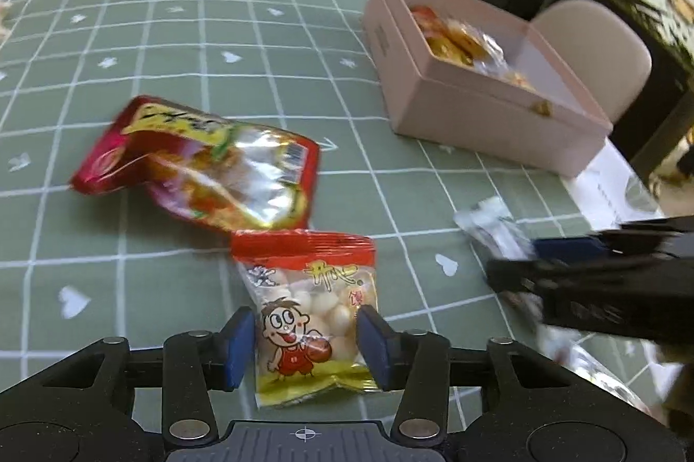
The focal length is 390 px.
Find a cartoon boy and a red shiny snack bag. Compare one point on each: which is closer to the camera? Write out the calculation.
Cartoon boy: pixel (290, 354), depth ≈ 14.0 cm
Red shiny snack bag: pixel (203, 165), depth ≈ 19.0 cm
Comparison: 14.0 < 19.0
Closer: cartoon boy
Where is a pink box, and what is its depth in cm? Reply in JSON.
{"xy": [474, 107], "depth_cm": 24.7}
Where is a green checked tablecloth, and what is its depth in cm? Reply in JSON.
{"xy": [41, 217], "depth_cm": 17.7}
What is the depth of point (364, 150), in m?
0.25
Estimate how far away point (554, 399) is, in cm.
6.0
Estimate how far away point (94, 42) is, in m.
0.27
